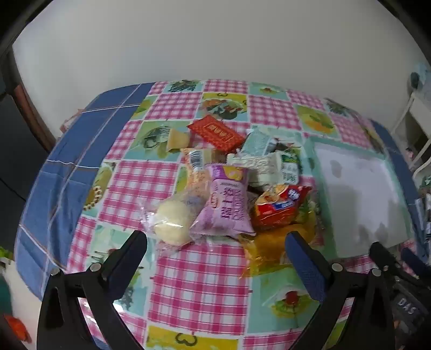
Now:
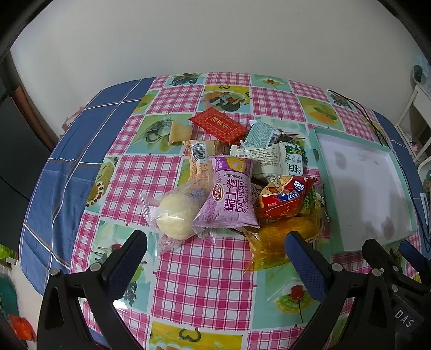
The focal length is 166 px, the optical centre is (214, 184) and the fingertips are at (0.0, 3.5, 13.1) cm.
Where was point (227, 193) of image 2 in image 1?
[224, 201]
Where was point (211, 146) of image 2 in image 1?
[208, 154]
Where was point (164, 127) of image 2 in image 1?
[162, 134]
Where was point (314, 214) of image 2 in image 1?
[309, 221]
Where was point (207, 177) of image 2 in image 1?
[204, 185]
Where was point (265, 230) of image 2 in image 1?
[261, 237]
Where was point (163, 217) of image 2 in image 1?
[160, 224]
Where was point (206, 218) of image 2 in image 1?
[203, 225]
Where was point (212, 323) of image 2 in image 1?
[209, 327]
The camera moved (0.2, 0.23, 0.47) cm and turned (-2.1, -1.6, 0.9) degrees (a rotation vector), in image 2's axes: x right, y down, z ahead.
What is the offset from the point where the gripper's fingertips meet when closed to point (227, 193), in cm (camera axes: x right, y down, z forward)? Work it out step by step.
Same point in image 1: (224, 201)
Lens distortion: small
Without the rotation = (224, 201) rotated by (2.1, 1.6, -0.9) degrees = (229, 195)
Parallax in x = 229 - 227 = 2 px, too small to triangulate
Depth ≈ 16.4 cm
Right of the camera = (x - centre x) * depth / focal length = (227 - 214) * 16.4 / 166 = 1.3 cm
Down from the camera = (y - centre y) * depth / focal length = (193 - 184) * 16.4 / 166 = 0.9 cm
Offset = (right, down, depth) - fingertips = (1.3, 0.9, 16.4) - (0.0, 3.5, 13.1) = (1.3, -2.6, 3.3) cm
Is that point where the fingertips would close? no
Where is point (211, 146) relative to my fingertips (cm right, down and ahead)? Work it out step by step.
Same point in image 1: (208, 154)
Lens distortion: small
Without the rotation = (208, 154) rotated by (2.1, 1.6, -0.9) degrees = (212, 148)
Parallax in y = 148 - 146 = 2 px, too small to triangulate
Depth ≈ 24.0 cm
Right of the camera ≈ -0.5 cm
Down from the camera ≈ -5.7 cm
Offset = (right, down, depth) - fingertips = (-0.5, -5.7, 24.0) - (0.0, 3.5, 13.1) = (-0.5, -9.2, 10.9) cm
Is that point where the fingertips would close? no
